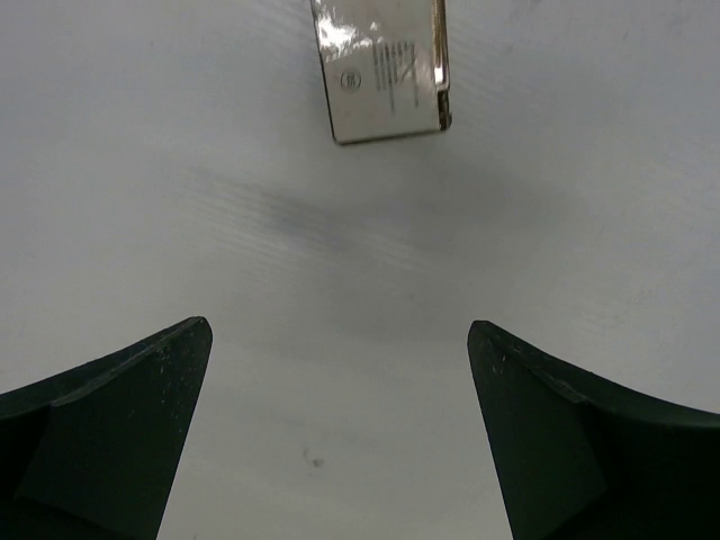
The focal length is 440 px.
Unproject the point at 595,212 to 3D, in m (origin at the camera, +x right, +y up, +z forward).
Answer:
(0.116, 0.032, 0.210)

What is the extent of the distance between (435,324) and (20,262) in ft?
0.72

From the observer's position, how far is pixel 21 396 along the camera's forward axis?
0.08m

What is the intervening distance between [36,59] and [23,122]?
1.15 inches

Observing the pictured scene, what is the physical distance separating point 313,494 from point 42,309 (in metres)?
0.20

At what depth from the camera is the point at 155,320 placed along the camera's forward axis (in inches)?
9.39

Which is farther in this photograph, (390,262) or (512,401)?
(390,262)

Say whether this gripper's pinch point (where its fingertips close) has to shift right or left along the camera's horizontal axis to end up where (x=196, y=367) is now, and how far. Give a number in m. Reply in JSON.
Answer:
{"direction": "left", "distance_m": 0.044}

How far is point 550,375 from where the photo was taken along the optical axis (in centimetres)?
9.4

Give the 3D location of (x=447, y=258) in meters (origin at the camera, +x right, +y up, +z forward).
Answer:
(0.046, 0.010, 0.221)

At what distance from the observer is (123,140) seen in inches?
7.91

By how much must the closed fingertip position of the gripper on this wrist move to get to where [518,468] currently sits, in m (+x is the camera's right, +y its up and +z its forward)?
(0.045, -0.029, -0.044)

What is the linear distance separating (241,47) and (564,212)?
6.50 inches

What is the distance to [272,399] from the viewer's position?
259 mm

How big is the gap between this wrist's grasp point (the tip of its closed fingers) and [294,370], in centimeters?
11.1

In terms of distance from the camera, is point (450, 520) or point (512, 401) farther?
point (450, 520)

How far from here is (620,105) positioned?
0.628 feet

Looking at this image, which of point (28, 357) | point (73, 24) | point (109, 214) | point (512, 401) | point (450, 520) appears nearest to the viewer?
point (512, 401)

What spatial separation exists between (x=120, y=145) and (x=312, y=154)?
0.09 meters

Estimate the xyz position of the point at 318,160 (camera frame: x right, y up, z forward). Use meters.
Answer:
(-0.017, 0.054, 0.203)

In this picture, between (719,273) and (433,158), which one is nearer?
(433,158)

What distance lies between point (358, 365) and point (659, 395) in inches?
6.95

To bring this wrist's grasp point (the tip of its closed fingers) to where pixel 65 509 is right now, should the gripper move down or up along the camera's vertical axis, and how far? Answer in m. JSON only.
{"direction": "down", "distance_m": 0.024}

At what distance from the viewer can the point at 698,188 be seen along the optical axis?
0.20 meters

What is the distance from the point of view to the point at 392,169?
0.670 ft

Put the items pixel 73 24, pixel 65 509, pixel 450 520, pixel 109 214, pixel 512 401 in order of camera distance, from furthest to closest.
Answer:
pixel 450 520, pixel 109 214, pixel 73 24, pixel 512 401, pixel 65 509

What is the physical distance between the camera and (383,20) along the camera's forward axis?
0.17m
